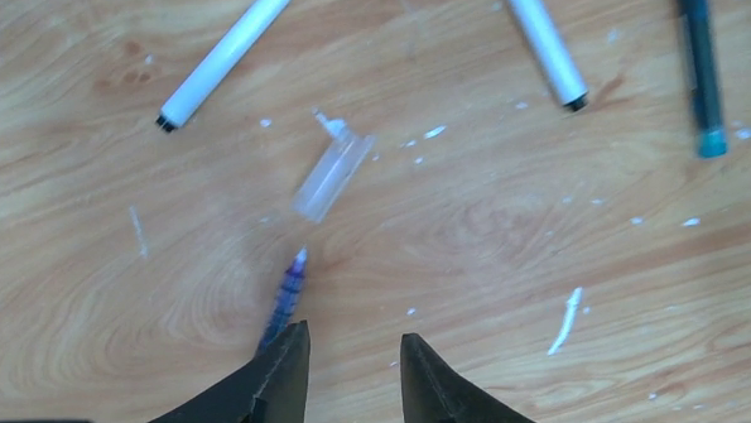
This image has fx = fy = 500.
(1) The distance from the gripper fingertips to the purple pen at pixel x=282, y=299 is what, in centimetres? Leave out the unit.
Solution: 7.3
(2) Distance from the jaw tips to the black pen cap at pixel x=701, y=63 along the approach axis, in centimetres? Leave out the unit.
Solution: 11.6
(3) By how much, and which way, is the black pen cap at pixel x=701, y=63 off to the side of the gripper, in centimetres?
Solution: right by 14.0
